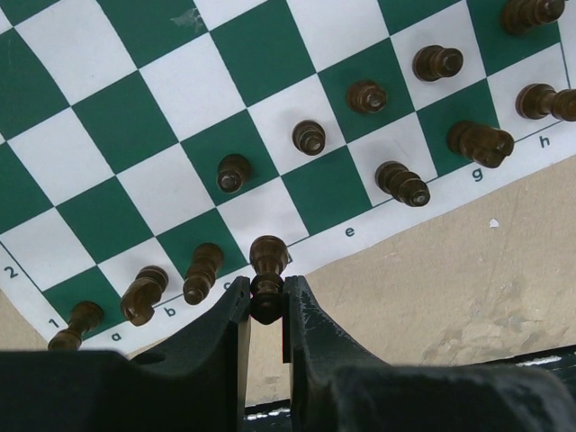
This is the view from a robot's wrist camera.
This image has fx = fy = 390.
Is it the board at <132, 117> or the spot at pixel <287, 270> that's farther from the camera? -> The spot at pixel <287, 270>
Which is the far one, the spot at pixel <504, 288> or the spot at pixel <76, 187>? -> The spot at pixel <504, 288>
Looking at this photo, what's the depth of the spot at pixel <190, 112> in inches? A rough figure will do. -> Approx. 7 inches
